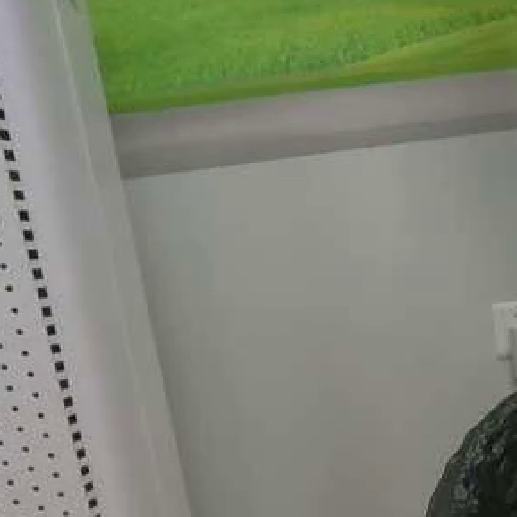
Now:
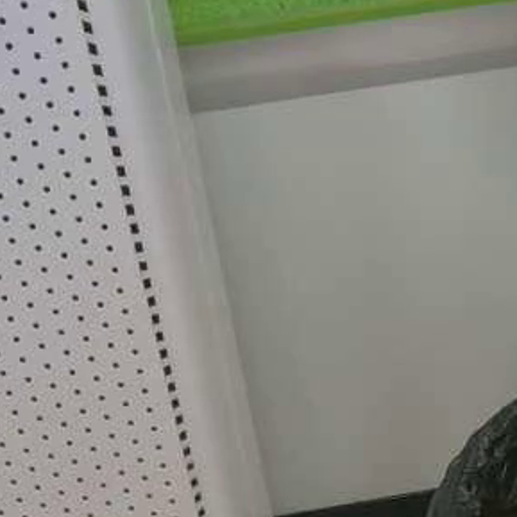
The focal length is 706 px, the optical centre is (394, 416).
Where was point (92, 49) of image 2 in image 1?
[4, 131]
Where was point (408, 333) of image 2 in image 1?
[351, 395]
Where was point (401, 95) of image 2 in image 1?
[342, 163]
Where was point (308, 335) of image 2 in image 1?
[249, 397]
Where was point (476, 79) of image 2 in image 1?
[416, 149]
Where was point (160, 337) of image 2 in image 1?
[72, 418]
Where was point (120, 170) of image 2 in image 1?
[32, 251]
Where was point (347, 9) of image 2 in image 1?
[289, 80]
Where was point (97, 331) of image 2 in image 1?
[5, 413]
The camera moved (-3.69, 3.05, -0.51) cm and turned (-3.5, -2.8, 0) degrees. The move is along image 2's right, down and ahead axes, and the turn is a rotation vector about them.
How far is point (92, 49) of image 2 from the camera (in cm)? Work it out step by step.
In image 1: (4, 131)
Lens distortion: too large to triangulate
Depth by eye ≈ 50.3 cm
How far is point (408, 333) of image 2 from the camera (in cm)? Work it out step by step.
In image 1: (351, 395)
Lens distortion: small
Corrected for the turn = (351, 395) rotated by (3.5, 2.8, 0) degrees = (385, 352)
Shift in x = 385 − 408 = -23 px
Pixels from centre = 385 − 394 = -9 px
Depth = (focal length × move right − pixels from centre × move ahead) / shift = (706 × (-3.69) − (-9) × (-0.51)) / (-23) = (-2605.14 − 4.59) / (-23) = -2609.73 / (-23) = 113.5 cm
